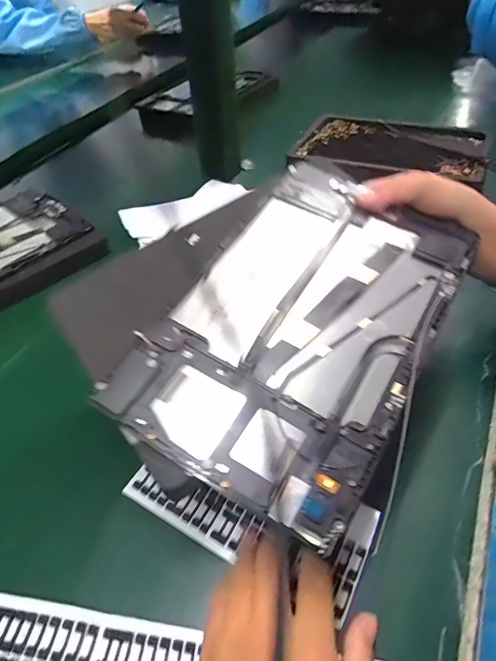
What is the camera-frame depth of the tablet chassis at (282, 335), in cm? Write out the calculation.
Edge pixels: (338, 163), (171, 498)
True size across the line of sight ≈ 23.8 cm
Size in the image = √((338 − 171)² + (498 − 163)²) = 374 px
Focal length ≈ 420 px
Depth = focal length × true size / size in the image = 420 × 23.8 / 374 = 26.7 cm
